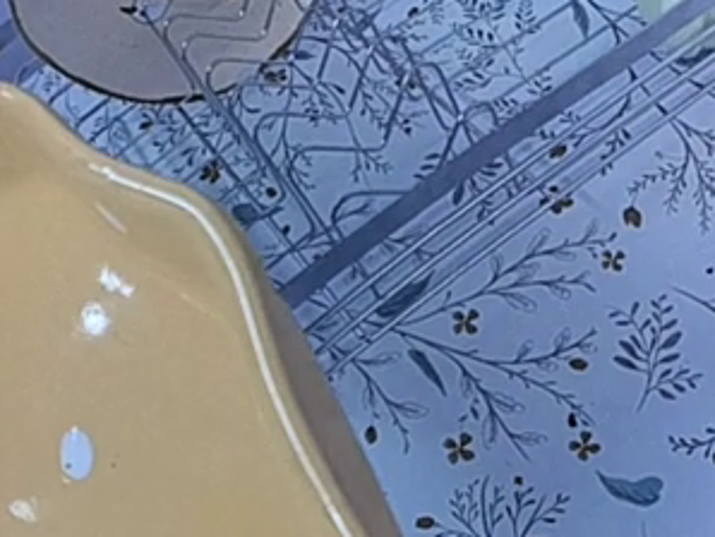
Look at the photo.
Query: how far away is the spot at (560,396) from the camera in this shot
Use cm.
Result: The spot at (560,396) sits about 34.6 centimetres away.
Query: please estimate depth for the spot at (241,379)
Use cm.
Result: It's about 10.5 centimetres away.
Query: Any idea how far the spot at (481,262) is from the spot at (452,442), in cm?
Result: Straight line: 9.2 centimetres.
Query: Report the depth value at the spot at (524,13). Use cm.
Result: 47.9 centimetres from the camera.
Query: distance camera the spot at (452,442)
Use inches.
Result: I'd say 13.8 inches.
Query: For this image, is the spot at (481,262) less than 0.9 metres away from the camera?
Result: yes
